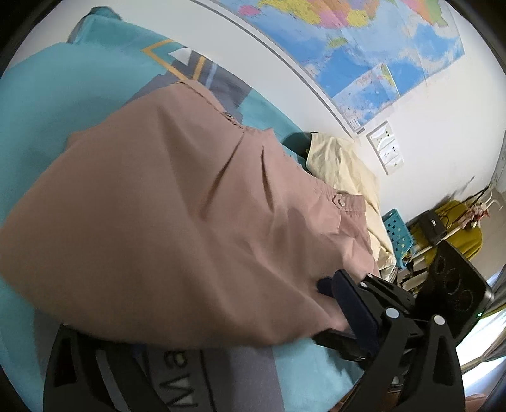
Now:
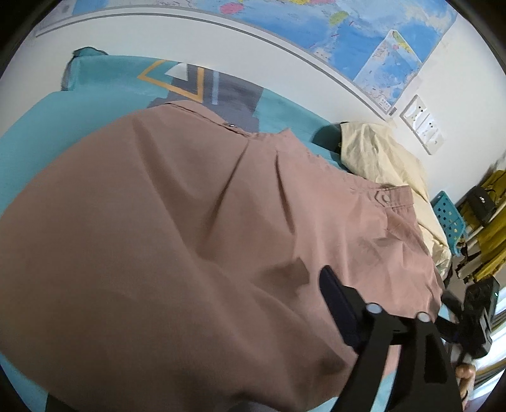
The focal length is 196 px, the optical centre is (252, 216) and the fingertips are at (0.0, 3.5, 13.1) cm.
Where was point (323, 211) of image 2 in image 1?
[293, 202]
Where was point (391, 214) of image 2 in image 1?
[344, 215]
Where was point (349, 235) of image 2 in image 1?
[310, 225]
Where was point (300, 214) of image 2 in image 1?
[277, 200]
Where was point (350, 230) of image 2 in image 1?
[311, 221]
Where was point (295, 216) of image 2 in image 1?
[273, 201]
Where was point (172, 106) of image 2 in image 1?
[185, 86]
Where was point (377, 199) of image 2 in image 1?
[334, 202]
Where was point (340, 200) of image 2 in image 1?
[305, 196]
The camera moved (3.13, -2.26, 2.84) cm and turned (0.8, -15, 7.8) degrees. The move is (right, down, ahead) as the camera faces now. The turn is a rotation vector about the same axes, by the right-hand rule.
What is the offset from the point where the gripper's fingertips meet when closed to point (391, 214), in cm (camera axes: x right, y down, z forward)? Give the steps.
In image 1: (344, 215)
Lens distortion: too large to triangulate
Estimated depth ≈ 24.1 cm
Right of the camera ≈ 20.9 cm
Down from the camera ≈ -0.4 cm
Offset = (right, down, depth) - fingertips = (20.9, -0.4, 24.1) - (0.0, 3.5, 13.1) = (20.9, -3.9, 11.0) cm
Would the fingertips close on that exact spot? no
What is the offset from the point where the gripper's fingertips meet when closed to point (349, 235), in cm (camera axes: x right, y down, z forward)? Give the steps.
In image 1: (310, 225)
Lens distortion: too large to triangulate
Estimated depth ≈ 17.3 cm
Right of the camera ≈ 9.4 cm
Down from the camera ≈ 1.9 cm
Offset = (right, down, depth) - fingertips = (9.4, 1.9, 17.3) - (0.0, 3.5, 13.1) = (9.4, -1.6, 4.2) cm
Would the fingertips close on that exact spot? no
